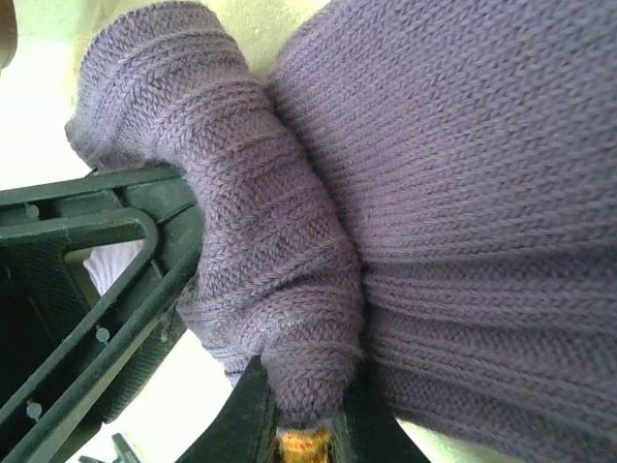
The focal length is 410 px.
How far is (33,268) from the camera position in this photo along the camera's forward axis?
100 millimetres

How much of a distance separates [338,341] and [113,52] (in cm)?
6.8

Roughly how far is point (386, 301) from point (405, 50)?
1.92 inches

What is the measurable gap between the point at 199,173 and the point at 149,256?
24 mm

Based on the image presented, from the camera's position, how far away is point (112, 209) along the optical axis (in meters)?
0.086

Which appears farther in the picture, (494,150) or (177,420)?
(177,420)

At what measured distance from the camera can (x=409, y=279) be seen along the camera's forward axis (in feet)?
0.266

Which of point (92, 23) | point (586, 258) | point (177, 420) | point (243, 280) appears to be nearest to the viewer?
point (586, 258)

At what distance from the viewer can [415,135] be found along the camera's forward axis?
72 mm

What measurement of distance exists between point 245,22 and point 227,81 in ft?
0.116

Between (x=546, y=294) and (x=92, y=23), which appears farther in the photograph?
(x=92, y=23)

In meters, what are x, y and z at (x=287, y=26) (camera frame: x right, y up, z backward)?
(-0.005, 0.047, -0.092)

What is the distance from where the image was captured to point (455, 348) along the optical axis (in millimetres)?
76

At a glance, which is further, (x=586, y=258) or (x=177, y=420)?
(x=177, y=420)

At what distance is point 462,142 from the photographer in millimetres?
65

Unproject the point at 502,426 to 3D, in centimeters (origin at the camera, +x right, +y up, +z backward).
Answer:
(3.2, -3.3, -6.9)

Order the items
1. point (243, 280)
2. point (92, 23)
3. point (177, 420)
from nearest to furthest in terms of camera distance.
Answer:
point (243, 280), point (92, 23), point (177, 420)

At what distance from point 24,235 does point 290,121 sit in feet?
0.200

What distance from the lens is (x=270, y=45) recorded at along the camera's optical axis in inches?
3.89

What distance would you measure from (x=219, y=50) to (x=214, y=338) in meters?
0.059

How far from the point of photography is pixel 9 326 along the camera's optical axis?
0.097m

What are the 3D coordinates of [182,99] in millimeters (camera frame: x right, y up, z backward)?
(-23, 24, -74)

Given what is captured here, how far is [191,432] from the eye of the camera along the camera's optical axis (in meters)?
0.244
